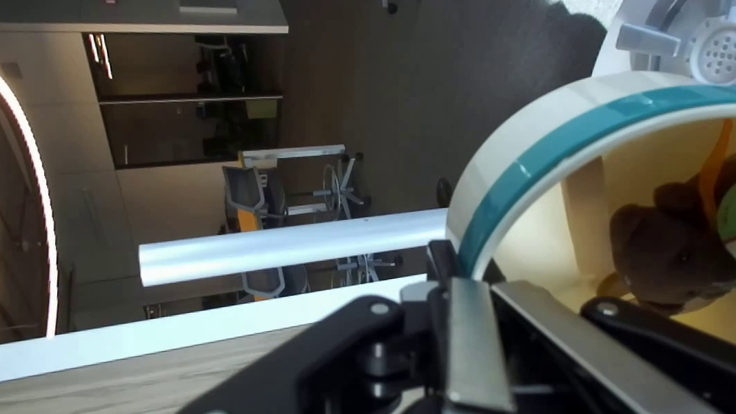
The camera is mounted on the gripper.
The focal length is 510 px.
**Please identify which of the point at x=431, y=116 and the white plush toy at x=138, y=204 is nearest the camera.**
White plush toy not found

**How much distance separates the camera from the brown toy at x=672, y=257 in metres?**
0.2m

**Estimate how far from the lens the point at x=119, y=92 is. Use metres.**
7.1m

